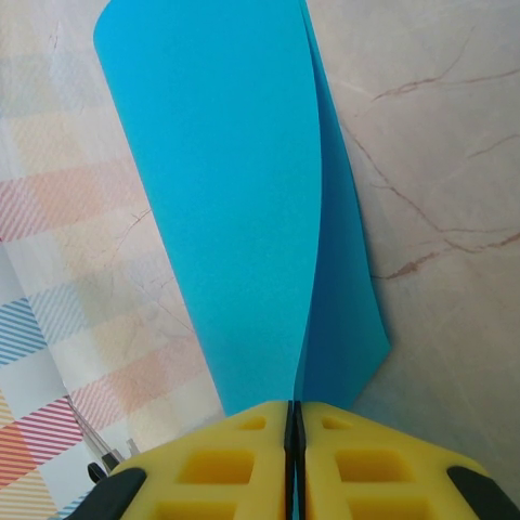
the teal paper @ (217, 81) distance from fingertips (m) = 0.080
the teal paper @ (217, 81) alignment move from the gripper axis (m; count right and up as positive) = [-0.018, 0.066]
